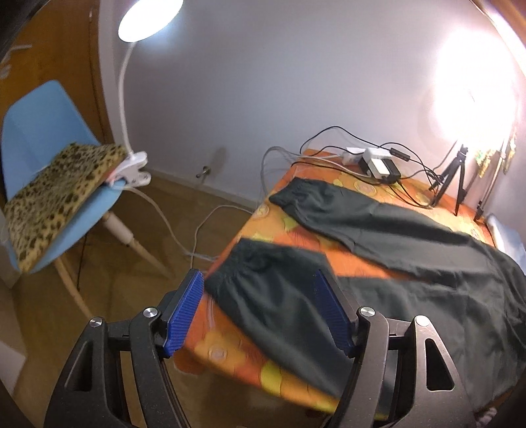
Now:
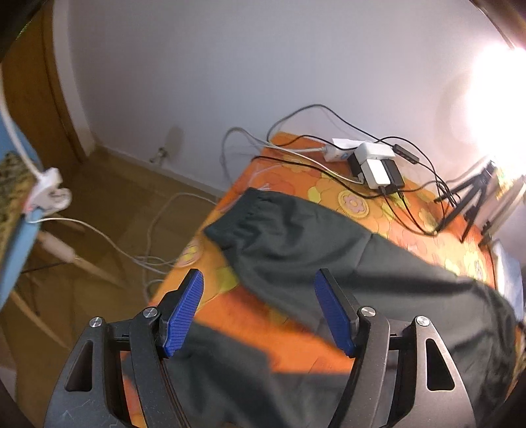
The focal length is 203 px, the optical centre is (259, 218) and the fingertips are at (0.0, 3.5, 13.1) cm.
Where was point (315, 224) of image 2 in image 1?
[341, 195]
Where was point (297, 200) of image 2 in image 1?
[327, 183]
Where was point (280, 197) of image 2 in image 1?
[316, 181]
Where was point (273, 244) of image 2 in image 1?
[316, 203]
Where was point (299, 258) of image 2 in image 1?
[334, 211]
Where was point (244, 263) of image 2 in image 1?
[301, 212]
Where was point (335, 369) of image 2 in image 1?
[369, 275]
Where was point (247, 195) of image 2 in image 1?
[294, 181]
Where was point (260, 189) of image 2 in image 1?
[302, 178]
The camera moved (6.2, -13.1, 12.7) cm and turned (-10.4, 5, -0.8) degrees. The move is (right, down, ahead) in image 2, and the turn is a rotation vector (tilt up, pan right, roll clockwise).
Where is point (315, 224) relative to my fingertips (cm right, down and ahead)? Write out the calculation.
Same point in image 1: (341, 195)
Lens distortion: small
Corrected for the turn = (341, 195) rotated by (10.4, -5, 0.8) degrees = (324, 159)
Shift in y = 159 − 224 = -65 px
Pixels from centre = 159 − 218 = -59 px
Depth = (focal length × move down − pixels from centre × move ahead) / shift = (203 × (-13.1) − (-59) × 12.7) / (-65) = (-2659.3 − (-749.3)) / (-65) = -1910 / (-65) = 29.4 cm
Right of the camera ≈ 8.3 cm
Down from the camera ≈ 0.8 cm
Offset = (right, down, depth) − fingertips = (8.3, 0.8, 29.4) − (0.0, 3.5, 13.1) = (8.3, -2.7, 16.3) cm
Between the fingers? no
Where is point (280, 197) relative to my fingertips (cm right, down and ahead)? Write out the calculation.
Same point in image 1: (316, 181)
Lens distortion: small
Corrected for the turn = (316, 181) rotated by (10.4, -5, 0.8) degrees = (300, 143)
Shift in y = 143 − 197 = -54 px
Pixels from centre = 143 − 218 = -75 px
Depth = (focal length × move down − pixels from centre × move ahead) / shift = (203 × (-13.1) − (-75) × 12.7) / (-54) = (-2659.3 − (-952.5)) / (-54) = -1706.8 / (-54) = 31.6 cm
Right of the camera = (x − centre x) × depth / focal length = (280 − 259) × 31.6 / 203 = 3.3 cm
Down from the camera = (y − centre y) × depth / focal length = (197 − 218) × 31.6 / 203 = -3.3 cm
Offset = (right, down, depth) − fingertips = (3.3, -3.3, 31.6) − (0.0, 3.5, 13.1) = (3.3, -6.8, 18.5) cm
Between the fingers? no
